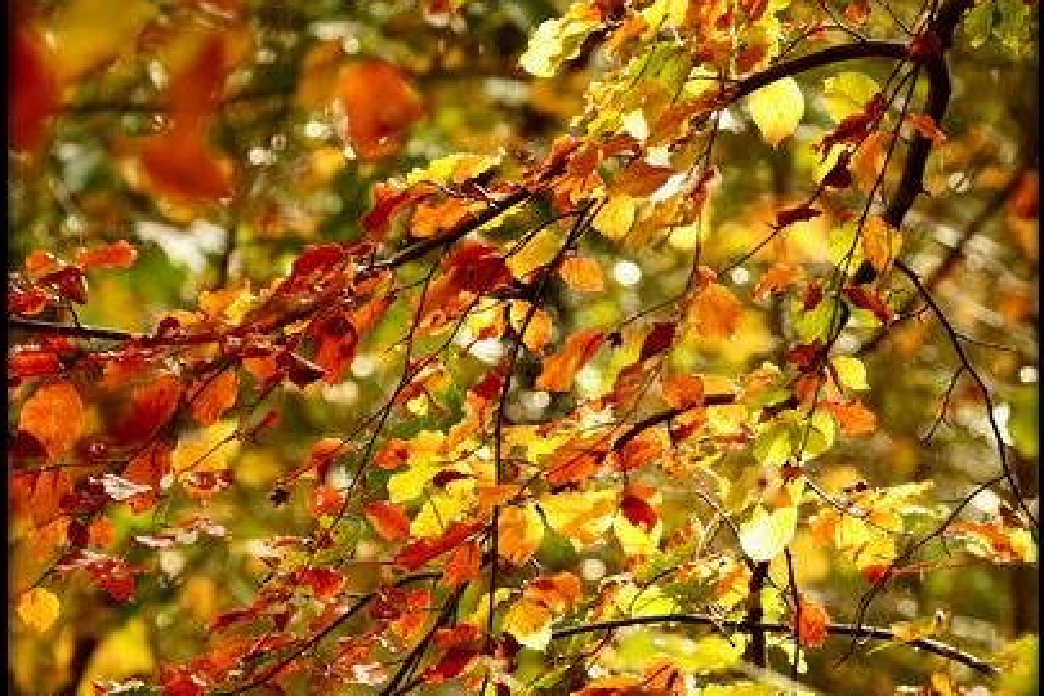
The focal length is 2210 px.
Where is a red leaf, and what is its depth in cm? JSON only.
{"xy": [29, 88], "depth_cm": 116.0}
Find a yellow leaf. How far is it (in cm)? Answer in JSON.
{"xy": [101, 19], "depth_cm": 99.9}
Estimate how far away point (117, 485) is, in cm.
124.0
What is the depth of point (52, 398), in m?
1.214
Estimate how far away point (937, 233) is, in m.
1.368
